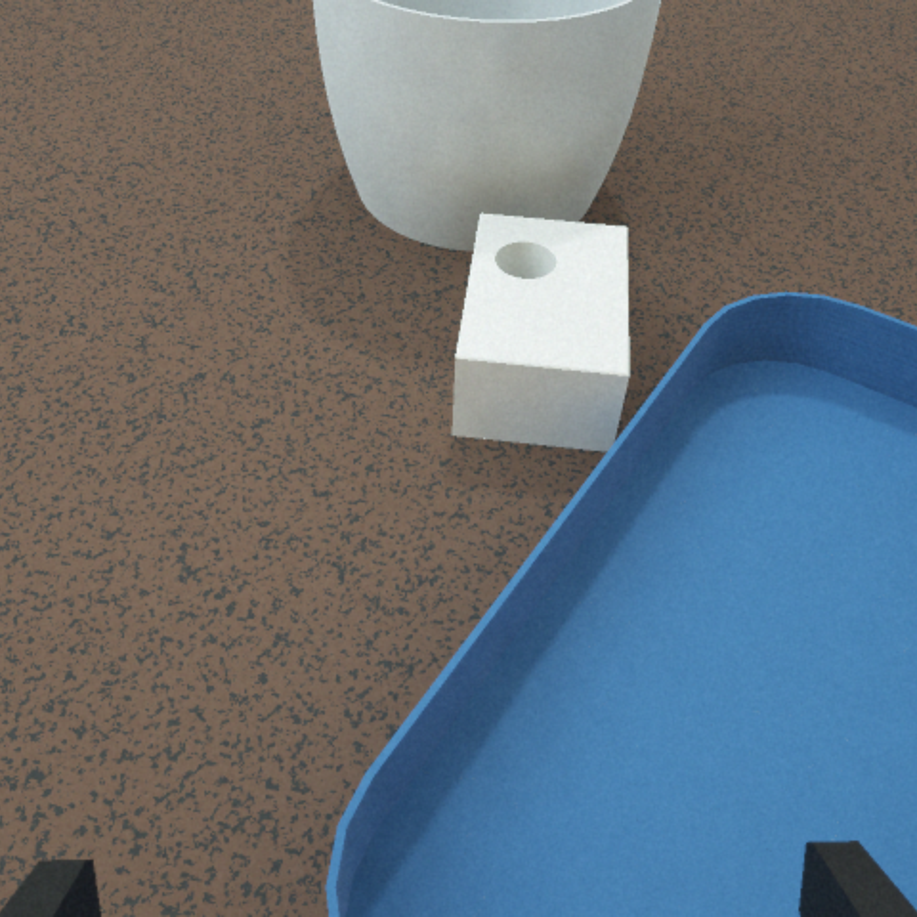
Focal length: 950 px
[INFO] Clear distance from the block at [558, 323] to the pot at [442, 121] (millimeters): 14 millimeters
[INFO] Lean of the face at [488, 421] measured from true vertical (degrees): 0 degrees
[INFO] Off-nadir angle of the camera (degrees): 42 degrees
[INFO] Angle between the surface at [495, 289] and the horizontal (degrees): 0 degrees
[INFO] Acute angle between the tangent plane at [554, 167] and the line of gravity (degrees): 9 degrees
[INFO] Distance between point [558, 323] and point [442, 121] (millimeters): 80 millimeters
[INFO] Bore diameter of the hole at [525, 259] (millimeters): 19 millimeters
